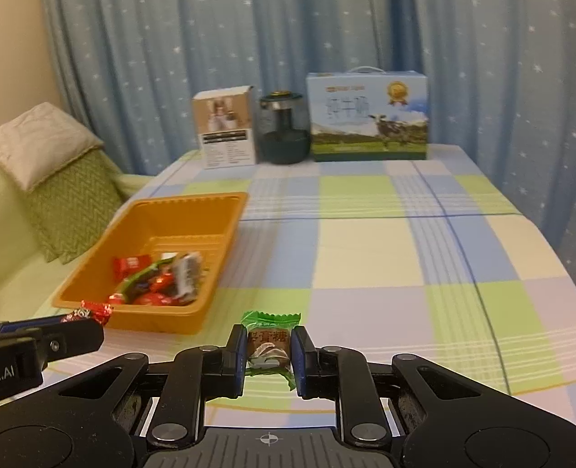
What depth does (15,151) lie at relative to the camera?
98.1 centimetres

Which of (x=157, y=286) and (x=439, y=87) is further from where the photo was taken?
(x=439, y=87)

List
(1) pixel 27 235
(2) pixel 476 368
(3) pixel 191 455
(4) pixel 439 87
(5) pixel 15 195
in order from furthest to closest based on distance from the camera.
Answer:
1. (1) pixel 27 235
2. (5) pixel 15 195
3. (4) pixel 439 87
4. (2) pixel 476 368
5. (3) pixel 191 455

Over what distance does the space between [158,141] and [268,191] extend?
3.104 feet

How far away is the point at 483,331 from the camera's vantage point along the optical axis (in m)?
0.33

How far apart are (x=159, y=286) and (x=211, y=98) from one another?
20.18 inches

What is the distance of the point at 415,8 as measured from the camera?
2.363 feet

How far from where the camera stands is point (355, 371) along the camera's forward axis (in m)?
0.08

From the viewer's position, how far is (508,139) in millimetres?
813

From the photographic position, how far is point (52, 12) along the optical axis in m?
1.10

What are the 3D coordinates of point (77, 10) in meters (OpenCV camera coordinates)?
(-0.947, -1.064, 1.093)

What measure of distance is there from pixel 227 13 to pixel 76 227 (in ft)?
3.21

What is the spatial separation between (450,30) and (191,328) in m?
0.94

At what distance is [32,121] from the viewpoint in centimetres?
109.0

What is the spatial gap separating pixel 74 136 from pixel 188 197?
3.329 feet

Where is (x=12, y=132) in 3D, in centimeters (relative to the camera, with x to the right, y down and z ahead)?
(-111.8, -44.1, 100.7)

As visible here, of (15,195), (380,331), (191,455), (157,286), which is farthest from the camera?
(15,195)

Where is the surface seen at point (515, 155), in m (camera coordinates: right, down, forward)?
(0.671, -0.239, 0.818)

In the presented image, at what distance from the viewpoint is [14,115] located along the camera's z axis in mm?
1152

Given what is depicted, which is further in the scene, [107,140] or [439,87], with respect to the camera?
[107,140]

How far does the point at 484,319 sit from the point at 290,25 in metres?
0.94

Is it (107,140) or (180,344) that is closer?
(180,344)

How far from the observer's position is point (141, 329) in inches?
14.82
